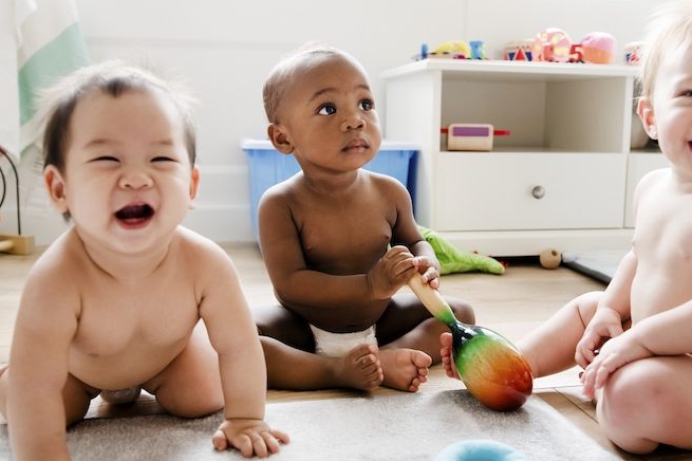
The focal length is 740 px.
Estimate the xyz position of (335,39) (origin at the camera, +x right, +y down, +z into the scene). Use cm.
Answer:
(-3, -55, 215)

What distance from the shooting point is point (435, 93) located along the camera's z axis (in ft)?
5.65

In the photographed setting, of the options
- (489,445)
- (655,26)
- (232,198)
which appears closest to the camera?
(489,445)

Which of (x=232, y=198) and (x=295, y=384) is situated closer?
(x=295, y=384)

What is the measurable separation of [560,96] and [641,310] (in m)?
1.45

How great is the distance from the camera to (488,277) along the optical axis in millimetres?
1629

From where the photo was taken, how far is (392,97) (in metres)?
2.11

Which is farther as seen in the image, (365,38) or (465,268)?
(365,38)

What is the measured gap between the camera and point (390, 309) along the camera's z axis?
3.53ft

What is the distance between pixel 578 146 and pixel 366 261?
1.20 metres

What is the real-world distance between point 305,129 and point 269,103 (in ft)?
0.32

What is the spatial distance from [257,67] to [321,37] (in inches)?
8.1

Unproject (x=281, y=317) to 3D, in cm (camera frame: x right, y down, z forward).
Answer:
(-9, 12, 103)

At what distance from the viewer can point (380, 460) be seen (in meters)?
0.71

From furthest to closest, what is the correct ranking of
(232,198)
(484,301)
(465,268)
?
(232,198), (465,268), (484,301)

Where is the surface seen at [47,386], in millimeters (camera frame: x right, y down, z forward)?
(-262, 137, 664)

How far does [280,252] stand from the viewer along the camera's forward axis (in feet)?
3.25

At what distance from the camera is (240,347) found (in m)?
0.76

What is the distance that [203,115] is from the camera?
2.11 metres

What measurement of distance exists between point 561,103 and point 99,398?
5.38 ft

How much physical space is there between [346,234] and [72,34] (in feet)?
4.08

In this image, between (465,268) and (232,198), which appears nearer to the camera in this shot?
(465,268)

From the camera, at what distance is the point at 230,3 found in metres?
2.07
